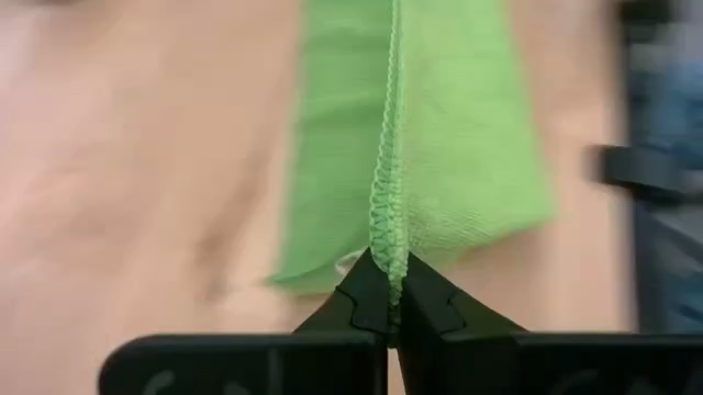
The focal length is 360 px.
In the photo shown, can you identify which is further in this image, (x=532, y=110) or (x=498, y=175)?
(x=532, y=110)

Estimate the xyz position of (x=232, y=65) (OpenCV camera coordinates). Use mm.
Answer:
(-88, -98, 254)

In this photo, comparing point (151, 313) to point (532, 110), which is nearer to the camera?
point (151, 313)

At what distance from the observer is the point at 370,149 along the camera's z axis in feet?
0.746

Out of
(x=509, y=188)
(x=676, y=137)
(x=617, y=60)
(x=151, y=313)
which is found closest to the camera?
(x=151, y=313)

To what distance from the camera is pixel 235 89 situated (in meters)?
0.246

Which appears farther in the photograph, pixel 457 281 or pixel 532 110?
pixel 532 110

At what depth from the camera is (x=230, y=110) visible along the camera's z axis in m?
0.240

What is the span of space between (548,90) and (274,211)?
0.210 meters

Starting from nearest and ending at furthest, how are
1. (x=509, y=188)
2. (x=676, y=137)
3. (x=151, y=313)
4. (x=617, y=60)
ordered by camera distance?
1. (x=151, y=313)
2. (x=509, y=188)
3. (x=676, y=137)
4. (x=617, y=60)

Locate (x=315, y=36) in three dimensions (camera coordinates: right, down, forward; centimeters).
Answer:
(-2.9, -12.3, 26.5)

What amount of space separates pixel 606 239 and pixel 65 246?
1.048 ft

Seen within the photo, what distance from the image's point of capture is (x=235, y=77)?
25.0 centimetres

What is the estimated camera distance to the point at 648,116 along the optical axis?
24.7cm

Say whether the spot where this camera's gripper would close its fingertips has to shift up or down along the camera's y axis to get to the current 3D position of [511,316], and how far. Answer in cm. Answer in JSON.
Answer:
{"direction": "down", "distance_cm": 4.5}

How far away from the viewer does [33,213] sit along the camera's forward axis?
209mm

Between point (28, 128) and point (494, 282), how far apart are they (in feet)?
1.014

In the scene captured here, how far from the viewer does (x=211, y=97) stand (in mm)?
243

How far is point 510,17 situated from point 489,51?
46 mm

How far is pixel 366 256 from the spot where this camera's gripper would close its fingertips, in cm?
1.7

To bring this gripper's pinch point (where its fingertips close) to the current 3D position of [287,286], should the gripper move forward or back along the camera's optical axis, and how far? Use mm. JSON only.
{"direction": "forward", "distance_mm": 88}

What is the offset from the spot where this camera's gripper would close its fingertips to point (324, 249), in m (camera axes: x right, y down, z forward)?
(-0.027, 0.009, 0.094)

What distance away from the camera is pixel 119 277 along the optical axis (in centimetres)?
19.7

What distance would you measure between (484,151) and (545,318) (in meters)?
0.103

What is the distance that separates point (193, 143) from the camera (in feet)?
0.753

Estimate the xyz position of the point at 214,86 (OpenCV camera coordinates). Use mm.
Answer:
(-97, -80, 247)

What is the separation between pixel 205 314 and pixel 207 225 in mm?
51
